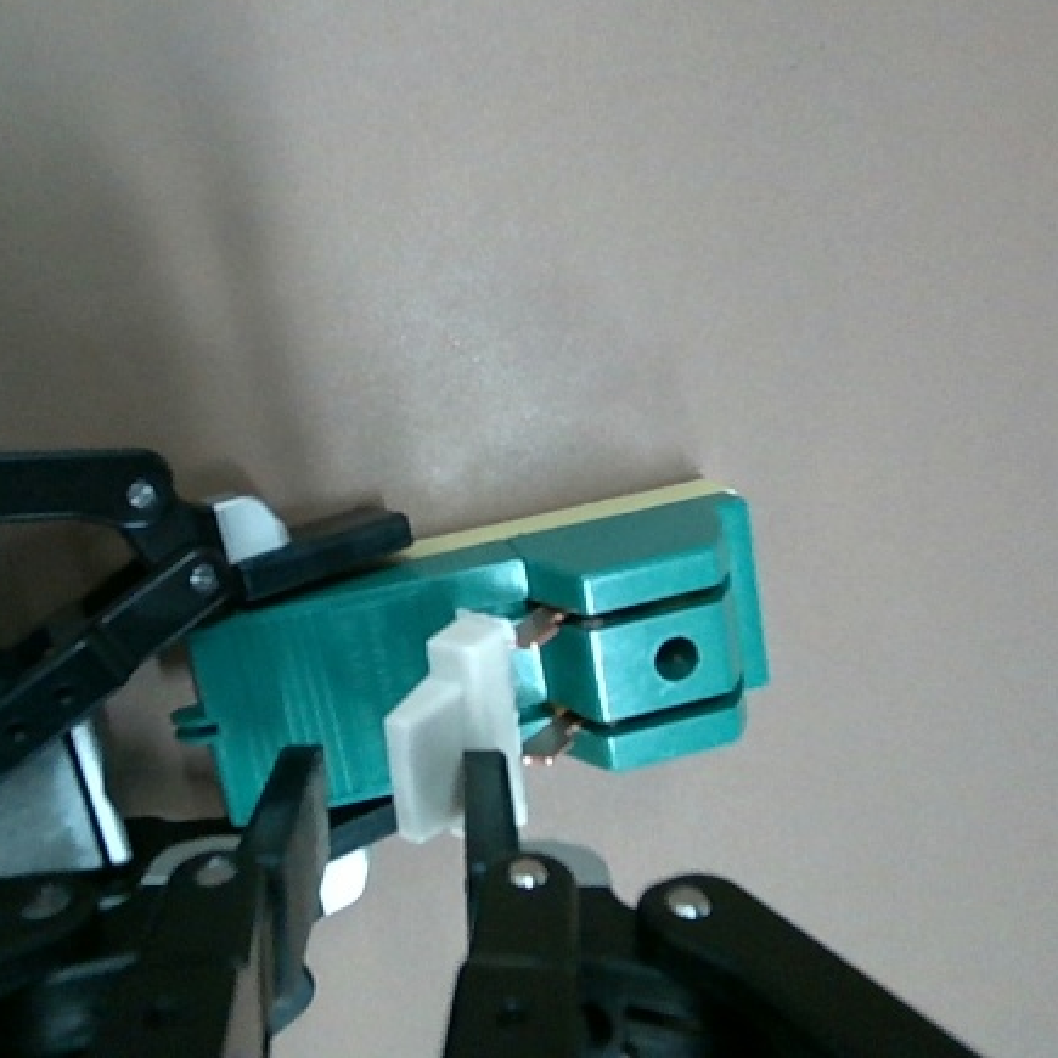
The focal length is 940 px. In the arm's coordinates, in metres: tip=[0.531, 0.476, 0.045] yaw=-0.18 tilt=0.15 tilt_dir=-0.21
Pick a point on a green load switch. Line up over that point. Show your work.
Green load switch: at (356, 633)
Going straight down, the gripper lands at: (372, 760)
Offset right in the picture ≈ -0.003 m
Offset up in the picture ≈ 0.026 m
Picture right, in the arm's axes = (cos(yaw), sin(yaw)) = (cos(-0.18), sin(-0.18)) = (0.984, -0.179)
Picture up, in the arm's axes = (-sin(yaw), cos(yaw)) = (0.179, 0.984)
Move = offset right × picture right + offset up × picture up = -0.003 × (0.984, -0.179) + 0.026 × (0.179, 0.984) = (0.002, 0.026) m
Target = tip + move = (0.531, 0.476) + (0.002, 0.026) = (0.533, 0.502) m
Length of the move = √(0.002² + 0.026²) = 0.026 m
Lined up already (within 0.02 m)? 0.026 ≥ 0.02, so no
